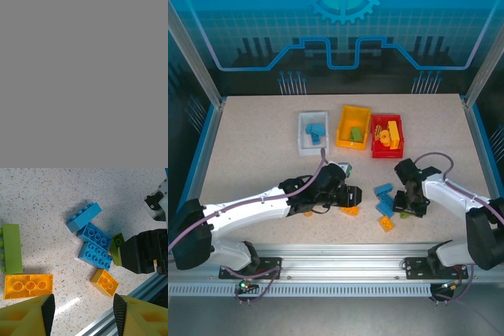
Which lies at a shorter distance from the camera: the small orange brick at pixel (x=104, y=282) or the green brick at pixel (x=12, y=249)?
green brick
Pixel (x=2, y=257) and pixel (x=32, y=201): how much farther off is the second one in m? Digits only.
0.048
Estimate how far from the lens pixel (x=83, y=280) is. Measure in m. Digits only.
0.256
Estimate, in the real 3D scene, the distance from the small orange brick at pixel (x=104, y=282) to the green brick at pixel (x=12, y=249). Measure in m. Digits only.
0.169
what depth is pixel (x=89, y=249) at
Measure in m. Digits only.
0.246
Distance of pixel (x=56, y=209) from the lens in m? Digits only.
0.240
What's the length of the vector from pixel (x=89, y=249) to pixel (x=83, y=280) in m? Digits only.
0.060
